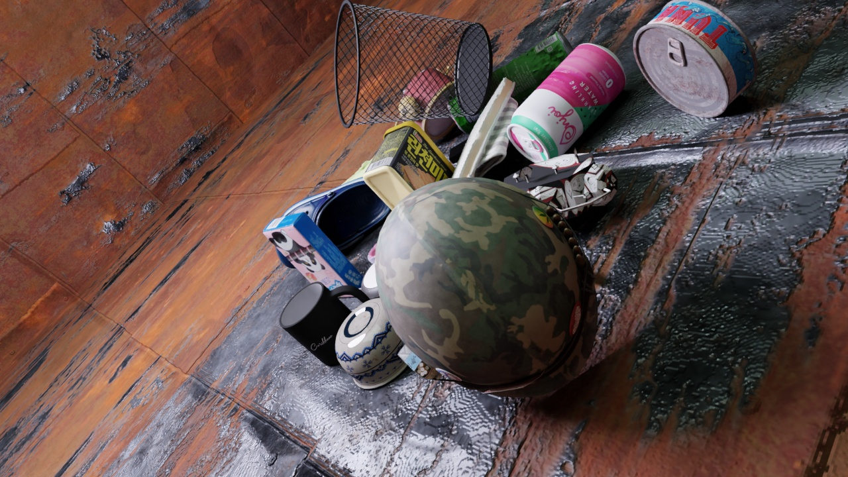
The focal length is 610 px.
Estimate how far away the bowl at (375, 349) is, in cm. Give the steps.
Endpoints: (351, 311), (388, 383)
Actual size ≈ 10.0 cm
Apparent size = sqrt((388 - 351)^2 + (383 - 311)^2) = 81 px
Distance = focal length * actual size / apparent size = 610 * 10.0 / 81 = 75.3 cm
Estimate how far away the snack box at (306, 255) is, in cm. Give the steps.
Endpoints: (287, 215), (356, 287)
Actual size ≈ 15.1 cm
Apparent size = sqrt((356 - 287)^2 + (287 - 215)^2) = 100 px
Distance = focal length * actual size / apparent size = 610 * 15.1 / 100 = 92.1 cm
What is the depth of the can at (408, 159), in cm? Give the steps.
Endpoints: (373, 191), (433, 141)
Actual size ≈ 12.1 cm
Apparent size = sqrt((433 - 373)^2 + (191 - 141)^2) = 78 px
Distance = focal length * actual size / apparent size = 610 * 12.1 / 78 = 94.6 cm
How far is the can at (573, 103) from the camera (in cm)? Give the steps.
Endpoints: (615, 54), (520, 152)
Actual size ≈ 18.8 cm
Apparent size = sqrt((615 - 520)^2 + (152 - 54)^2) = 136 px
Distance = focal length * actual size / apparent size = 610 * 18.8 / 136 = 84.3 cm
